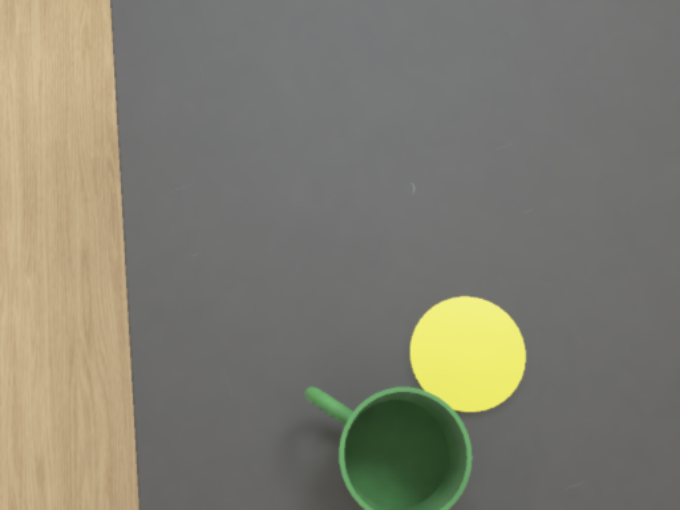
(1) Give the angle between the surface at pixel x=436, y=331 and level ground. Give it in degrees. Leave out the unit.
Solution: 0
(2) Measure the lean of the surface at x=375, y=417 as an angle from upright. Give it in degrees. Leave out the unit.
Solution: 90
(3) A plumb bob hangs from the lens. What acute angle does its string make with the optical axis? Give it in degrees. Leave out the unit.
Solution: 15
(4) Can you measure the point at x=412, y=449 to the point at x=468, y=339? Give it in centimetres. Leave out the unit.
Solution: 9
